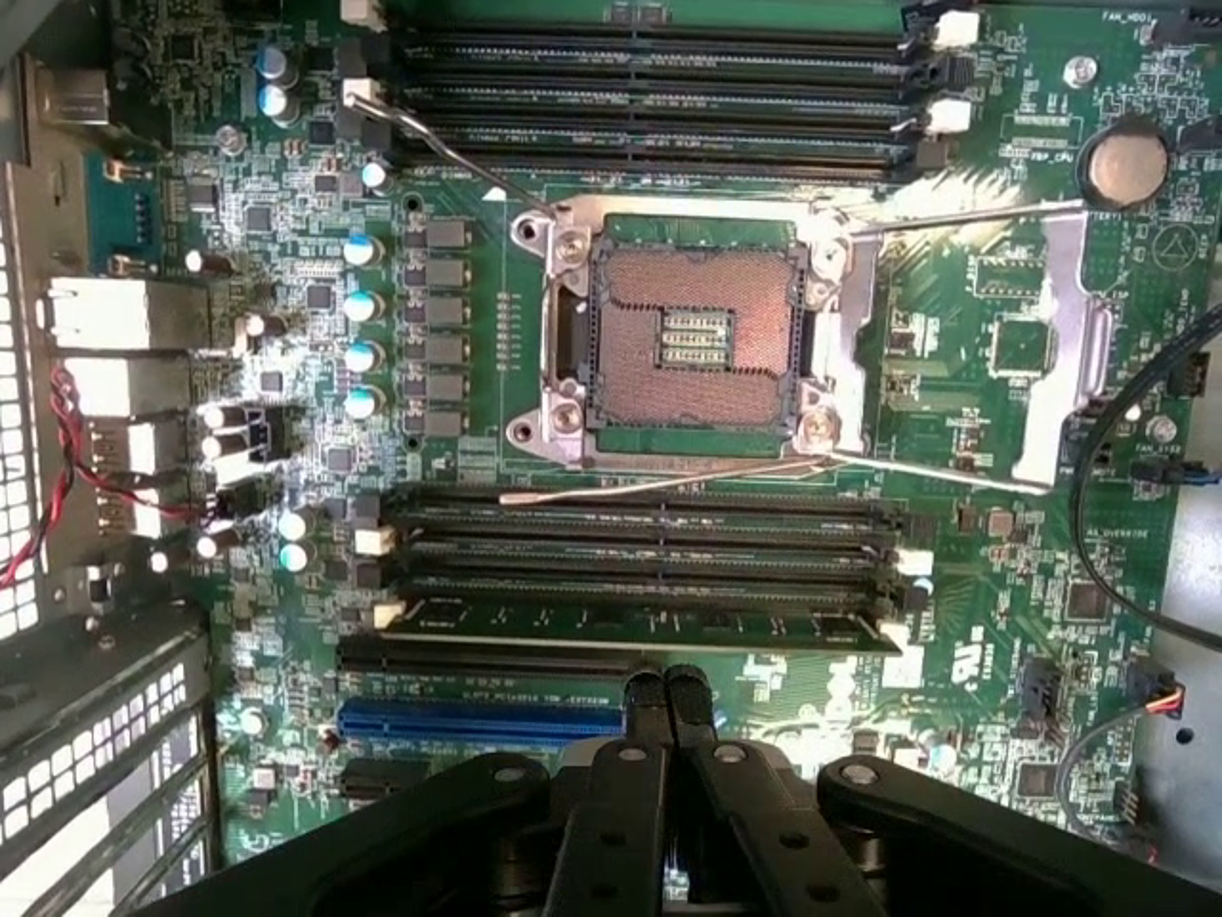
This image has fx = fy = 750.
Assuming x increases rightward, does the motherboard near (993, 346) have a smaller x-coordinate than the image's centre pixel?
No.
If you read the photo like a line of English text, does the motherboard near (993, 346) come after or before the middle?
After.
